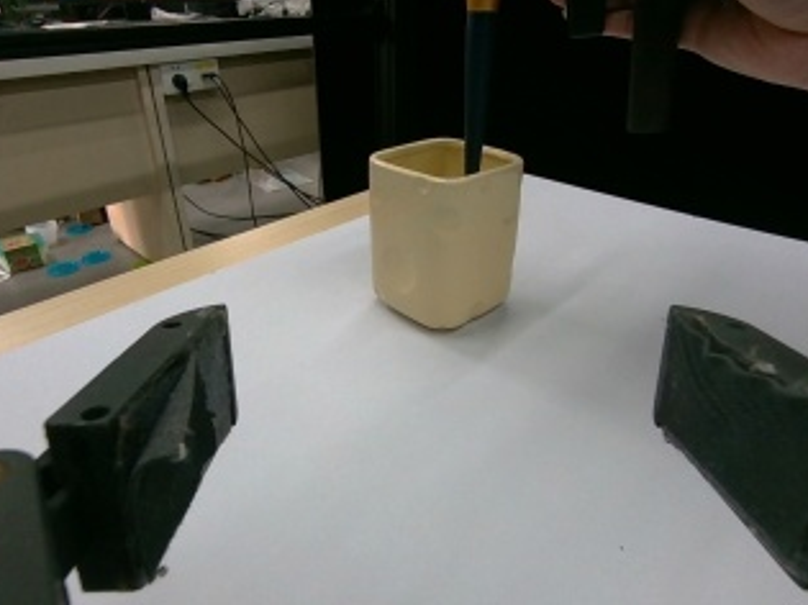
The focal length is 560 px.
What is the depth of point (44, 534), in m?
0.05
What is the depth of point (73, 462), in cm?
6.5
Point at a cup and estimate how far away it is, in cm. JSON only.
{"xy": [442, 214], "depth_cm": 33.7}
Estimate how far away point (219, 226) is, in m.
2.08
